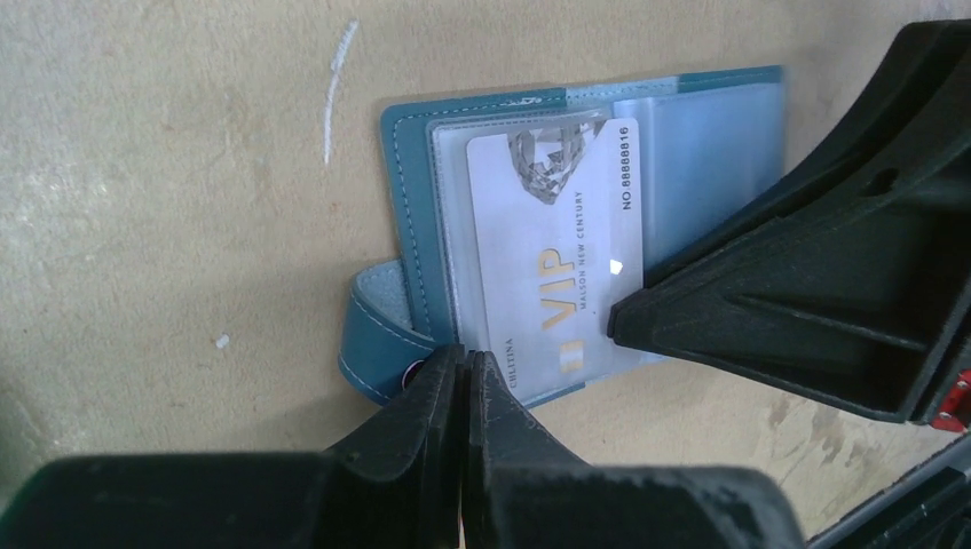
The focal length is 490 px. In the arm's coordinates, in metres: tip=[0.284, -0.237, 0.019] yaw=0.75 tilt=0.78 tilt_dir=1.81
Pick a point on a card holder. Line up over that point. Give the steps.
Card holder: at (705, 114)
Where the gripper would land: (455, 350)
Error right in the image ~ 0.093 m
Error up in the image ~ 0.078 m
Image right, in the arm's axes = (cos(yaw), sin(yaw)) = (cos(0.75), sin(0.75)) = (0.732, 0.682)
Image up, in the arm's axes = (-sin(yaw), cos(yaw)) = (-0.682, 0.732)
Move = error right * image right + error up * image up = 0.093 * (0.732, 0.682) + 0.078 * (-0.682, 0.732) = (0.015, 0.121) m
Target = tip + move = (0.284, -0.237) + (0.015, 0.121) = (0.299, -0.116) m
Distance to move = sqrt(0.015**2 + 0.121**2) = 0.122 m
Lined up before moving (within 0.02 m)? 0.122 >= 0.02, so no
